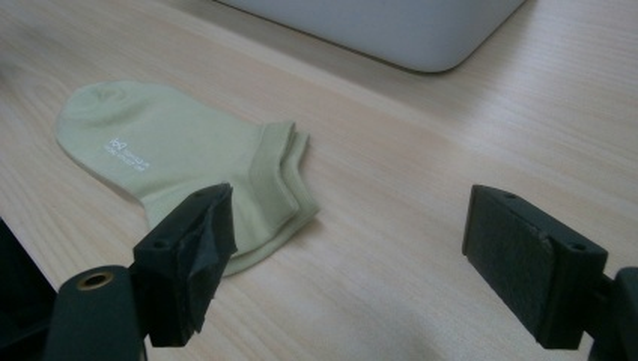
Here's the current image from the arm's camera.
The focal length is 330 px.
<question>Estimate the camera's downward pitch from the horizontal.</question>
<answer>52°</answer>
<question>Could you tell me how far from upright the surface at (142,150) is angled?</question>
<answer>86°</answer>
